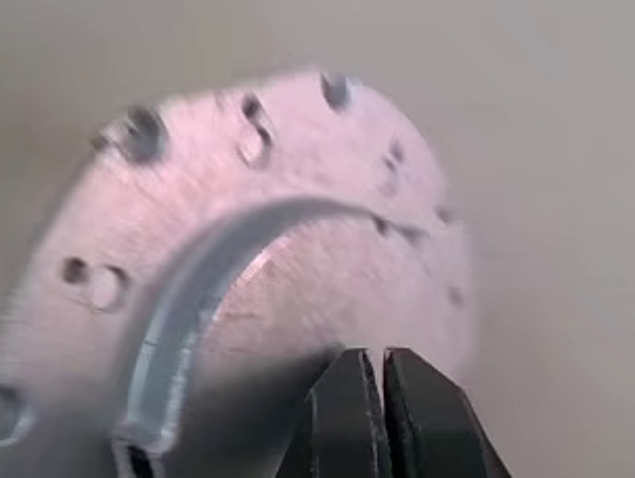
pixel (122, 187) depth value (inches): 3.6
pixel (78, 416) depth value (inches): 3.6
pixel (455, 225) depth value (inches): 5.4
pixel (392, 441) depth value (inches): 3.2
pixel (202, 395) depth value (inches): 3.6
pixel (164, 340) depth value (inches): 3.6
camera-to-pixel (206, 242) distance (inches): 3.9
